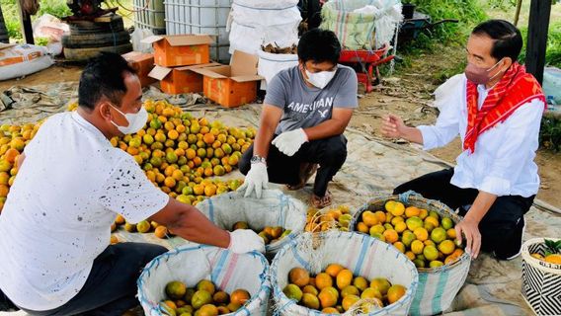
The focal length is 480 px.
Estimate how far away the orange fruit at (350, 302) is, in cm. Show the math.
Endpoints: (343, 309), (359, 296)
Actual span: about 9.2 cm
Apparent span = sqrt((359 - 343)^2 + (309 - 296)^2) = 21 px
Distance from the camera = focal length * actual span / apparent span = 480 * 9.2 / 21 = 210.3 cm
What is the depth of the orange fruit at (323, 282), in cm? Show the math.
Endpoints: (314, 281), (332, 281)
Actual span: about 8.8 cm
Apparent span = 332 - 314 = 18 px
Distance from the camera = focal length * actual span / apparent span = 480 * 8.8 / 18 = 234.7 cm
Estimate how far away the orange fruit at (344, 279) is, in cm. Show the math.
Endpoints: (343, 269), (343, 289)
Actual span: about 9.9 cm
Apparent span = 289 - 269 = 20 px
Distance from the camera = focal length * actual span / apparent span = 480 * 9.9 / 20 = 237.6 cm
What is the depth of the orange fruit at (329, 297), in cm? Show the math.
Endpoints: (328, 286), (328, 307)
Actual span: about 9.6 cm
Apparent span = 307 - 286 = 21 px
Distance from the camera = focal length * actual span / apparent span = 480 * 9.6 / 21 = 219.4 cm
